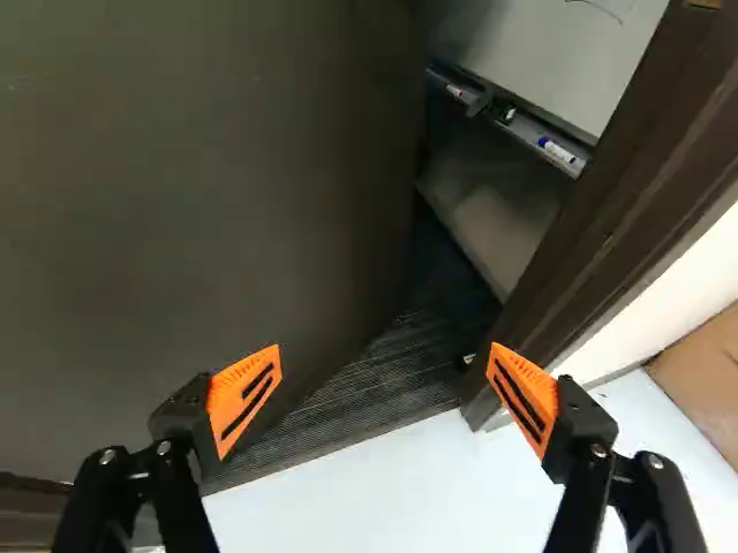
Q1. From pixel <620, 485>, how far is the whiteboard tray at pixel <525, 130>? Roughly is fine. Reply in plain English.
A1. distance from pixel <620, 485> to the whiteboard tray at pixel <525, 130> is roughly 89 centimetres

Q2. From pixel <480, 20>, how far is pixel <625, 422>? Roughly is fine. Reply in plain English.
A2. distance from pixel <480, 20> to pixel <625, 422> is roughly 140 centimetres

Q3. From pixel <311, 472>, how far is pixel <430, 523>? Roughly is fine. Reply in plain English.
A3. distance from pixel <311, 472> to pixel <430, 523> is roughly 37 centimetres

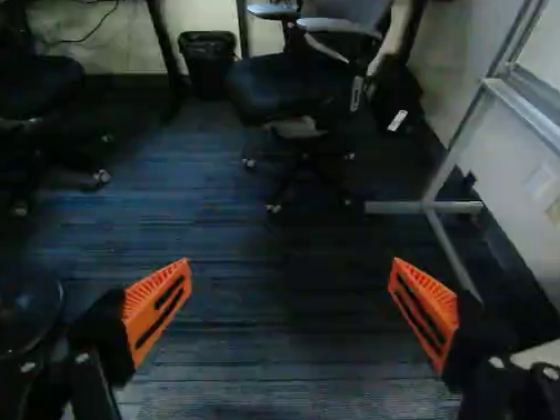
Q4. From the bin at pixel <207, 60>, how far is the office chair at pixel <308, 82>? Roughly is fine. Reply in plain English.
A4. distance from the bin at pixel <207, 60> to the office chair at pixel <308, 82> is roughly 112 centimetres

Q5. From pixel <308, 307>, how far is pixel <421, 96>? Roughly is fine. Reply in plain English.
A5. distance from pixel <308, 307> to pixel <421, 96> is roughly 147 centimetres

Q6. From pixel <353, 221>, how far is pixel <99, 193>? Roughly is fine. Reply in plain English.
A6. distance from pixel <353, 221> to pixel <99, 193> is roughly 126 centimetres

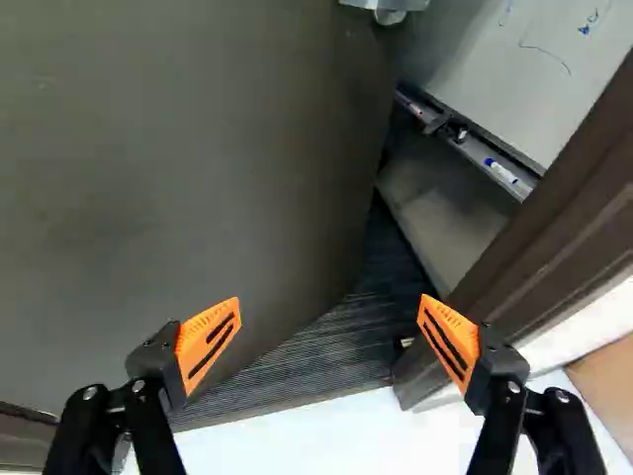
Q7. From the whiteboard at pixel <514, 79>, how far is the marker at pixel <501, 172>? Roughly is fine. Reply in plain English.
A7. distance from the whiteboard at pixel <514, 79> to the marker at pixel <501, 172> is roughly 25 centimetres

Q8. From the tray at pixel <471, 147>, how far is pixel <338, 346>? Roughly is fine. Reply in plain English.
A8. distance from the tray at pixel <471, 147> to pixel <338, 346> is roughly 87 centimetres

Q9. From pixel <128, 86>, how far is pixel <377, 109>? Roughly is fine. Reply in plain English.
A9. distance from pixel <128, 86> to pixel <377, 109> is roughly 45 centimetres

